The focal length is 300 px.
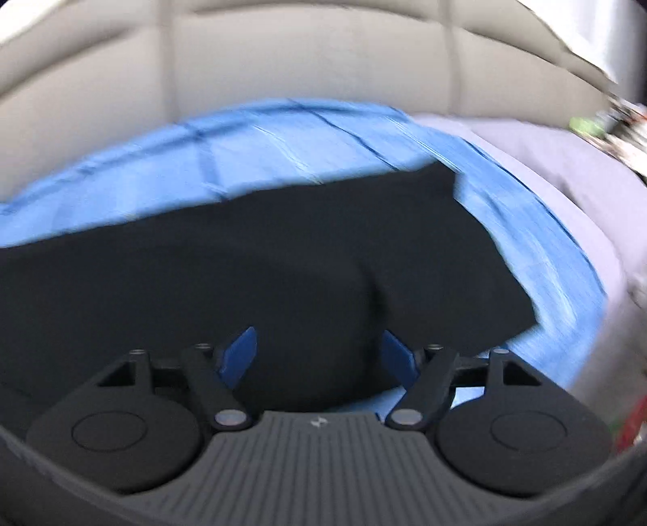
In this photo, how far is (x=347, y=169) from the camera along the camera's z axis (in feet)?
1.073

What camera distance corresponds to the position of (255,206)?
27.3 cm

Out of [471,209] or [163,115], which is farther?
[163,115]

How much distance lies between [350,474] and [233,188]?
292mm

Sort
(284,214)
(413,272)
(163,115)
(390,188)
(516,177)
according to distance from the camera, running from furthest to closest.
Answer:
(163,115) → (516,177) → (390,188) → (284,214) → (413,272)

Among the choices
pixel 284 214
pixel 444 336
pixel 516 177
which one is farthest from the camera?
pixel 516 177

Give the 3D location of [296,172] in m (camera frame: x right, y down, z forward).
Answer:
(-0.025, -0.092, 0.319)

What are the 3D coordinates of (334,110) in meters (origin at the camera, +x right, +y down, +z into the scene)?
(0.026, -0.255, 0.480)

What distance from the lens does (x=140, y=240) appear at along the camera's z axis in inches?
9.51

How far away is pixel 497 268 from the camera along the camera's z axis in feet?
0.778

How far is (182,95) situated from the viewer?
1.411 feet

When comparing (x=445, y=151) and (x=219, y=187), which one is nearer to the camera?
(x=219, y=187)

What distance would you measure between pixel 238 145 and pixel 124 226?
0.195 meters

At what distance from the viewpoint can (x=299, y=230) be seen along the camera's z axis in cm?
25.7

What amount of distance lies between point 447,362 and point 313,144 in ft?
1.141

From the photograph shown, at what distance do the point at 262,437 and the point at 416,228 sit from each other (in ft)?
0.807

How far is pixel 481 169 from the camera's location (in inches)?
14.52

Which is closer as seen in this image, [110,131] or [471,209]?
[471,209]

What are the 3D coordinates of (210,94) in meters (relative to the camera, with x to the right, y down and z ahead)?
(-0.189, -0.279, 0.440)

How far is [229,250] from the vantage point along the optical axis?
23.2 centimetres

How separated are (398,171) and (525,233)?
0.539 feet

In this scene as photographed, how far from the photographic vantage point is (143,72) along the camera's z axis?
1.279 feet

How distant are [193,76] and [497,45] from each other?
76.6 centimetres
